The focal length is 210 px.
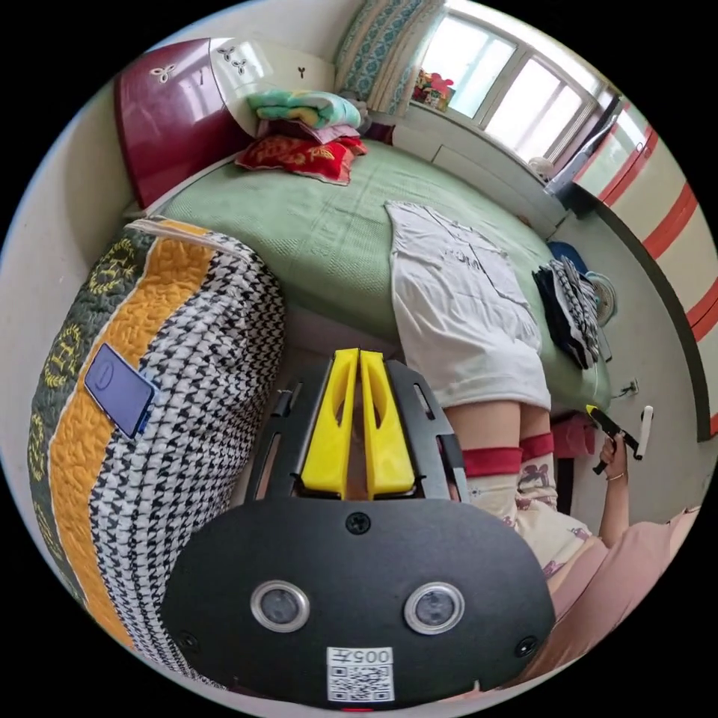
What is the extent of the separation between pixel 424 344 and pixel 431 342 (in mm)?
17

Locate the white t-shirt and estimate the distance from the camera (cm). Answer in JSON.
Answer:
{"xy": [455, 313], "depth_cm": 46.6}

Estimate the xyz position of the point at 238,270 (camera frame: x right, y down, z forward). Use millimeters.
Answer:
(-233, -178, 333)

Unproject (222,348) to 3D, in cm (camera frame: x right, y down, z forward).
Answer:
(-26.2, -3.2, 34.2)

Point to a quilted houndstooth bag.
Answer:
[172,390]

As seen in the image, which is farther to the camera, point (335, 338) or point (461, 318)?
point (335, 338)

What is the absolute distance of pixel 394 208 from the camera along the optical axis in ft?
1.839

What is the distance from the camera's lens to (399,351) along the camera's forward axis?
54.0 centimetres

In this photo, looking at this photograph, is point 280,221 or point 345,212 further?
point 345,212

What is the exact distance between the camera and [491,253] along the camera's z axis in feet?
2.132

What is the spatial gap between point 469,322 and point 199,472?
2.170 feet

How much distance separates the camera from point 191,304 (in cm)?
28.6

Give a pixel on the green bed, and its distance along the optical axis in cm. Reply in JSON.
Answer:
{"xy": [298, 230], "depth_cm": 40.7}

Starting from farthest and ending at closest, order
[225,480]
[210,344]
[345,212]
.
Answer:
[345,212] > [225,480] > [210,344]

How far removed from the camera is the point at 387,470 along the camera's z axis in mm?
66

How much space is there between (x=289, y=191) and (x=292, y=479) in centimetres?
69.9

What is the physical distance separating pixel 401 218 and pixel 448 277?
0.800ft

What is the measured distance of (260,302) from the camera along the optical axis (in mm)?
422

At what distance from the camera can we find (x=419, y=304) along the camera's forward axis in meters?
0.444

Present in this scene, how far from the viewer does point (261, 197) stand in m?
0.420
